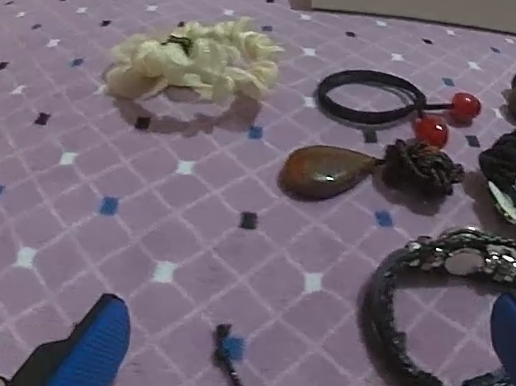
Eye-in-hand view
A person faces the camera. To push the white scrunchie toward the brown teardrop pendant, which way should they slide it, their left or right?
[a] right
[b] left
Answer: [b]
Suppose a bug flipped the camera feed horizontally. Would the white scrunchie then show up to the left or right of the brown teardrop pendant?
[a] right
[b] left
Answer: [a]
